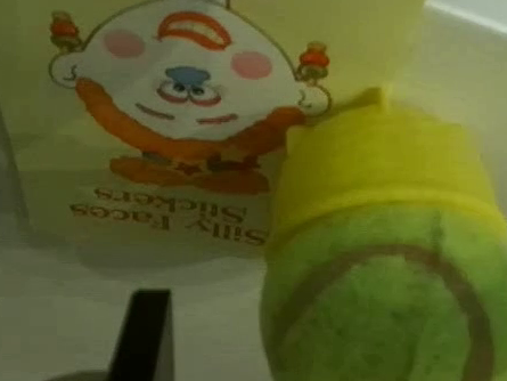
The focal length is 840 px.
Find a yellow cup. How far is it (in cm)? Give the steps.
Position in the image: (390, 159)
Endpoints: (279, 173), (481, 163)
Apparent size = √((481 − 279)² + (173 − 163)²) = 202 px
Physical size ≈ 4.9 cm
Depth = focal length × physical size / apparent size = 840 × 4.9 / 202 = 20.4 cm
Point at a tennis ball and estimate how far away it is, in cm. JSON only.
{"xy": [400, 324], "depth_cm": 16.4}
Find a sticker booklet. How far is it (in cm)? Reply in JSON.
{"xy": [194, 63], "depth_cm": 20.4}
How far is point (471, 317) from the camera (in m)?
0.16
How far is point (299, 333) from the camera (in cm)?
17.6
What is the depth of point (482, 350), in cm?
16.3
